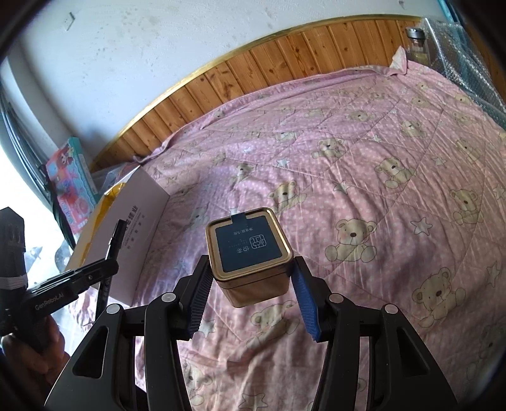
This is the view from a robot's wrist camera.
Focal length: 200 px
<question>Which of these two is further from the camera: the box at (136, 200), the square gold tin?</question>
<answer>the box</answer>
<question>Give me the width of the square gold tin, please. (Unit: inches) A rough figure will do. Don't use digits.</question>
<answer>two inches</answer>
